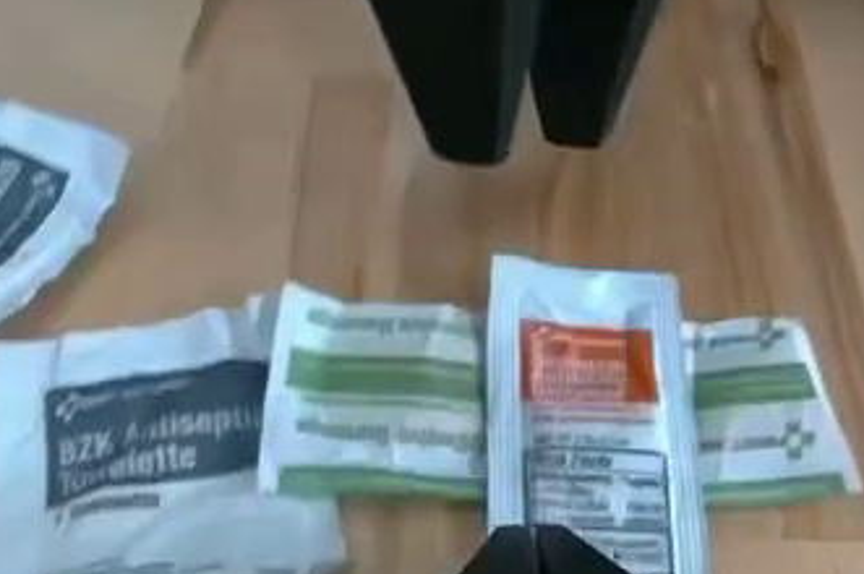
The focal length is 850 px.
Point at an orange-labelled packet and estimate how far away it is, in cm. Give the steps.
Location: (583, 439)
Opposite edges: (489, 442), (693, 437)
Apparent size = √((693 - 489)² + (442 - 437)²) = 204 px
True size ≈ 3.2 cm
Depth = focal length × true size / apparent size = 850 × 3.2 / 204 = 13.3 cm
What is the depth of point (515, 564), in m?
0.09
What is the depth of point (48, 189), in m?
0.15
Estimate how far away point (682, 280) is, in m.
0.15
